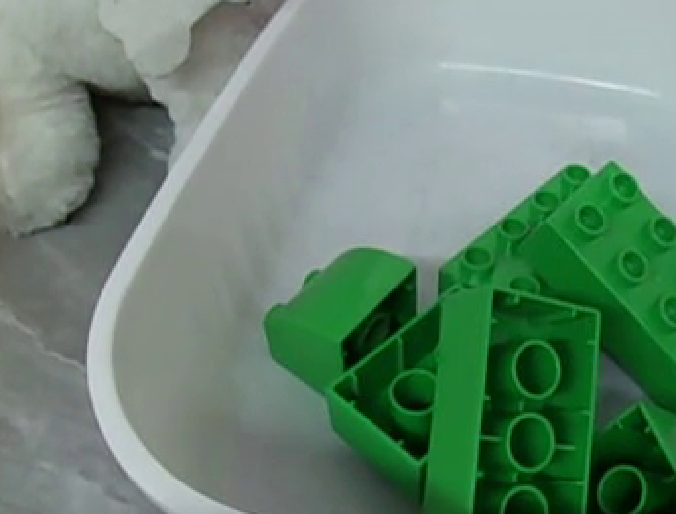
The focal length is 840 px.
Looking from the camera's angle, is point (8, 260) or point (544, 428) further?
point (8, 260)

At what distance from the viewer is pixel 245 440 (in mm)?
216

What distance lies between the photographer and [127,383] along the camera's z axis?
0.16m

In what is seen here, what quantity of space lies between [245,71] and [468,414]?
11.1cm

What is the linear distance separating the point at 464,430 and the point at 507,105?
0.568 feet

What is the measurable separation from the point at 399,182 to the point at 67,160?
0.376ft

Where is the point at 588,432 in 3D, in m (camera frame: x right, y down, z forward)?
(0.054, 0.039, 0.176)

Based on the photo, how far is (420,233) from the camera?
0.27 meters

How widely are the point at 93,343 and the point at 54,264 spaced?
0.12 metres

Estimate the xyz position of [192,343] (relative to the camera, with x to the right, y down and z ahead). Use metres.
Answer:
(-0.036, 0.021, 0.201)

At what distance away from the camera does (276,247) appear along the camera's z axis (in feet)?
0.82

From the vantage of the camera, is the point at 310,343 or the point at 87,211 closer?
the point at 310,343

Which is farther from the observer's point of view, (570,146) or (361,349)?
(570,146)

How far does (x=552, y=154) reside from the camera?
11.37 inches

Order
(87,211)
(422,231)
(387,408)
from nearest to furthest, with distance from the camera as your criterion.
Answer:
(387,408)
(422,231)
(87,211)

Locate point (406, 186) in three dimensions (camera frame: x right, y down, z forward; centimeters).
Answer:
(2.3, -2.4, 28.1)

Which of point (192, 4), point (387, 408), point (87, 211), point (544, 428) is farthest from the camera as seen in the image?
point (87, 211)

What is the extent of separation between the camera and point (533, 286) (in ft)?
0.72

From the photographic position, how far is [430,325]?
21.1 centimetres

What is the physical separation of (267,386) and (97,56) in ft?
0.38

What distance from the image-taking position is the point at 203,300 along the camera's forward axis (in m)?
0.21

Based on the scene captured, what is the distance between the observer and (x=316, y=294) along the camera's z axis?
0.722 feet

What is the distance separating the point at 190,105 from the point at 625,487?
171 mm
